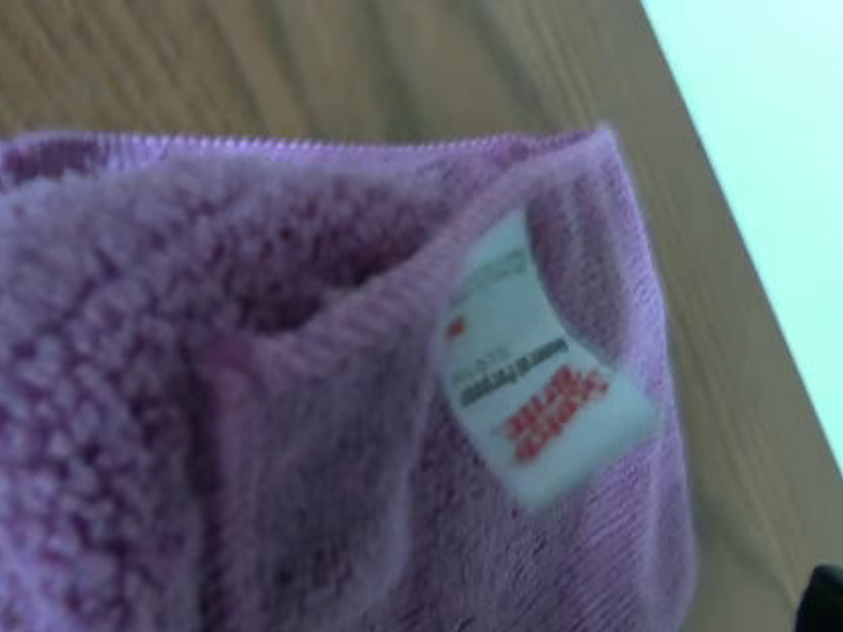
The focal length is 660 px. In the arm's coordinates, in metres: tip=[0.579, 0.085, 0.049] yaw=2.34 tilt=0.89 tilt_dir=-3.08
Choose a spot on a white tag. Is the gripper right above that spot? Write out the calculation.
White tag: pixel (551, 413)
Going straight down, the gripper lands at: (356, 569)
Error right in the picture ≈ 0.057 m
Error up in the picture ≈ 0.034 m
Picture right, in the arm's axes = (cos(yaw), sin(yaw)) = (cos(2.34), sin(2.34)) = (-0.696, 0.718)
Picture up, in the arm's axes = (-sin(yaw), cos(yaw)) = (-0.718, -0.696)
Move = error right × picture right + error up × picture up = 0.057 × (-0.696, 0.718) + 0.034 × (-0.718, -0.696) = (-0.064, 0.017) m
Goal = tip + move = (0.579, 0.085) + (-0.064, 0.017) = (0.515, 0.102) m
Length of the move = √((-0.064)² + 0.017²) = 0.066 m
Lined up (within 0.02 m)? 0.066 ≥ 0.02, so no
